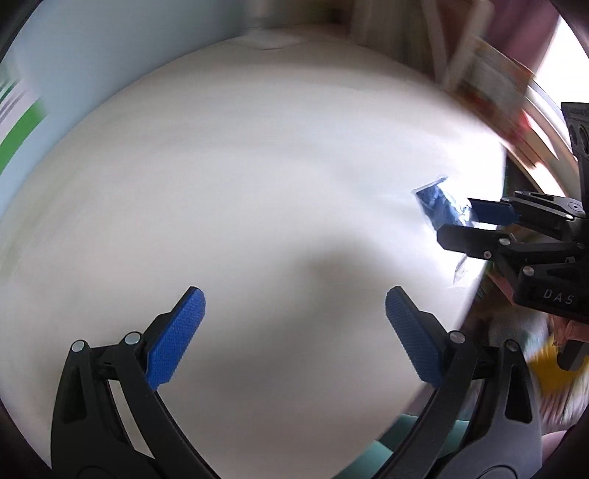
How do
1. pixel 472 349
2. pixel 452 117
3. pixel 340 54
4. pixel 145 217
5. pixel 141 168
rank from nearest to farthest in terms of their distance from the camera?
pixel 472 349 < pixel 145 217 < pixel 141 168 < pixel 452 117 < pixel 340 54

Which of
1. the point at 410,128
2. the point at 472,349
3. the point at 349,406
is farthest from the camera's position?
the point at 410,128

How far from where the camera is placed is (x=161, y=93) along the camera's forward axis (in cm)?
27.2

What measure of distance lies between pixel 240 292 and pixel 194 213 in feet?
0.258

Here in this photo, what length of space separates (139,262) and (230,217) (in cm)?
8.9

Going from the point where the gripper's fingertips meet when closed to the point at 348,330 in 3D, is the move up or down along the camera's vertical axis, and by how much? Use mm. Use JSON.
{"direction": "down", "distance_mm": 36}

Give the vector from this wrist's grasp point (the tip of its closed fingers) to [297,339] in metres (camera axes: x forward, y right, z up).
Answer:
(0.011, 0.002, -0.039)

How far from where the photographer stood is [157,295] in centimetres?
14.6

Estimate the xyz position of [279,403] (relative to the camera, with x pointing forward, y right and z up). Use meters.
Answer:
(0.120, -0.011, -0.117)

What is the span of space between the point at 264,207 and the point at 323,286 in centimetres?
7.9

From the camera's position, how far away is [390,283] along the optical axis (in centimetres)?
16.2

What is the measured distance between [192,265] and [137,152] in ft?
0.549

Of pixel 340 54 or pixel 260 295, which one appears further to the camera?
pixel 340 54

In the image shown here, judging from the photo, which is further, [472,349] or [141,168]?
[141,168]

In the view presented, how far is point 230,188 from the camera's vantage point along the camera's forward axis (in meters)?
0.192

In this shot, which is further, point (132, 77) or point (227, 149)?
point (132, 77)

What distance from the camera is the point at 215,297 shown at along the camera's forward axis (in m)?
0.151

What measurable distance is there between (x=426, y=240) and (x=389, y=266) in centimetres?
4.9

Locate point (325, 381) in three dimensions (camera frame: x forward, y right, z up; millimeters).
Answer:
(129, 20, -103)

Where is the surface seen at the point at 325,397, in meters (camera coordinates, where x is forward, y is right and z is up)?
(0.123, 0.021, -0.114)

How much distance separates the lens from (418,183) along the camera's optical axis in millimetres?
210

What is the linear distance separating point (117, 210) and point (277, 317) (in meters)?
0.185

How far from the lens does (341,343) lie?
141 mm

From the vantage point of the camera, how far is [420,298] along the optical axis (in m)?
0.157

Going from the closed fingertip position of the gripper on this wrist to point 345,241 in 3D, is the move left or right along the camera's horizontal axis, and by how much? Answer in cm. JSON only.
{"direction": "right", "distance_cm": 3.9}

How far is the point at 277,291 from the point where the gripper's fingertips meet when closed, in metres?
0.029

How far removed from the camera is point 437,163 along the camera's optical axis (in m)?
0.228
